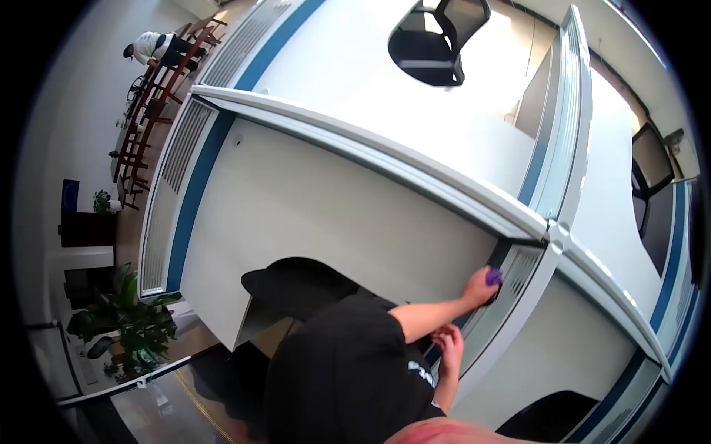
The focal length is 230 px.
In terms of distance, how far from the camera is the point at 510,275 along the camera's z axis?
55.6 cm

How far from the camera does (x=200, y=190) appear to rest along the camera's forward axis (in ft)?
3.584

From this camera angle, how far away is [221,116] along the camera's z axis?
39.29 inches

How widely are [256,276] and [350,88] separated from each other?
4.110 ft

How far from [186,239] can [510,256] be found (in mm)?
1640

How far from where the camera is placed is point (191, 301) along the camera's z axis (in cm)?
132.3

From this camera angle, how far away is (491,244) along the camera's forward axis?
0.718 meters

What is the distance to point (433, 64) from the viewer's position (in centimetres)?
88.6

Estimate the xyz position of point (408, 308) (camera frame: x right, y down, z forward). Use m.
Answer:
(0.099, 0.164, 0.447)

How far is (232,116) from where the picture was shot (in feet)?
3.528

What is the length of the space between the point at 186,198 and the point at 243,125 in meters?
0.534

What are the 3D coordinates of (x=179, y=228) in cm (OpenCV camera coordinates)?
(-110.0, -1.0, 105.4)

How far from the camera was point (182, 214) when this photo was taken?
1036 millimetres

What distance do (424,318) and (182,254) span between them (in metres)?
1.448

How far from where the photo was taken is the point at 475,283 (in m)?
0.561

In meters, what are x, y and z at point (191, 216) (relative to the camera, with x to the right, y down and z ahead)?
(-1.026, -0.085, 1.099)

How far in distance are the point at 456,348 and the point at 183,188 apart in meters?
1.460

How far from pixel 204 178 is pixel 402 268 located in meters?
1.188
